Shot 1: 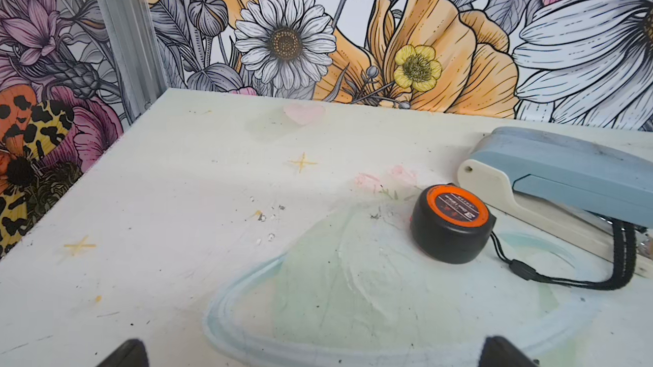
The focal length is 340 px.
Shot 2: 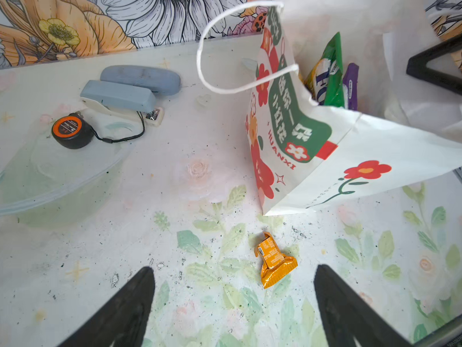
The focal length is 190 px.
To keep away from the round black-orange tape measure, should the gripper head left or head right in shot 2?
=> Right.
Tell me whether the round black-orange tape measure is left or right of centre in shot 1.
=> Right.
